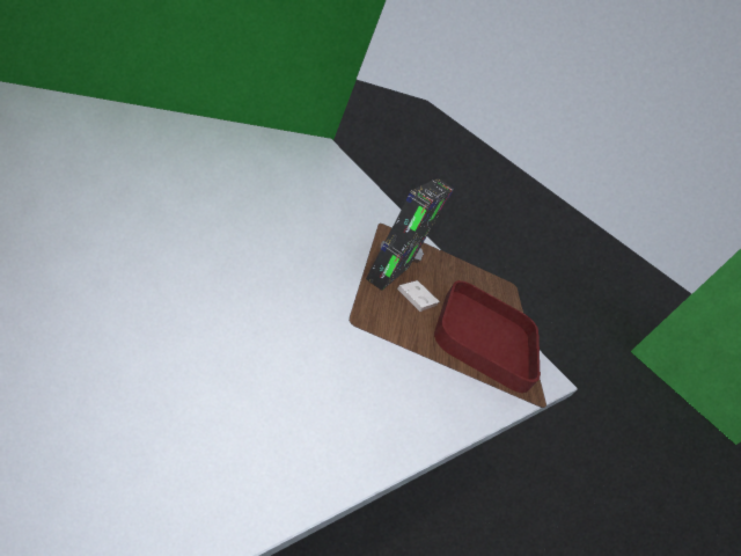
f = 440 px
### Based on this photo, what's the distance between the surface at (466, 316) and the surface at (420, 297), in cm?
11.2 cm.

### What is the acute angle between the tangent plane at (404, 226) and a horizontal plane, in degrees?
90°.

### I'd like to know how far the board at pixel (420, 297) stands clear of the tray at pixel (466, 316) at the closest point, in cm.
1.2 cm.

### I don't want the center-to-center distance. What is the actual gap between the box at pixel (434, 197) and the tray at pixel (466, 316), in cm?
10.6 cm.

